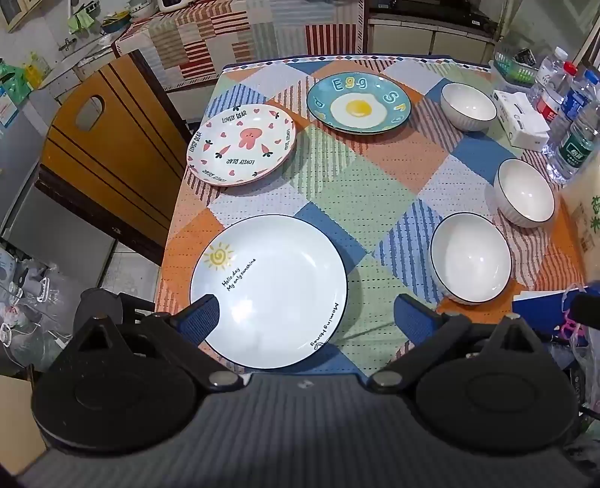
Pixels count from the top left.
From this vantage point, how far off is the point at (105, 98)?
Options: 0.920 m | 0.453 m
0.453 m
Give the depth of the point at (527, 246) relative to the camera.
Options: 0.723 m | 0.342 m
0.342 m
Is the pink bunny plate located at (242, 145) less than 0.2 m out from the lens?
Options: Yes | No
No
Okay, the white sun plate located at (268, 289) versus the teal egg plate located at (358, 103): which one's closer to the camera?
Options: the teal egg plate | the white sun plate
the white sun plate
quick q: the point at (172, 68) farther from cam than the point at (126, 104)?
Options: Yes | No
Yes
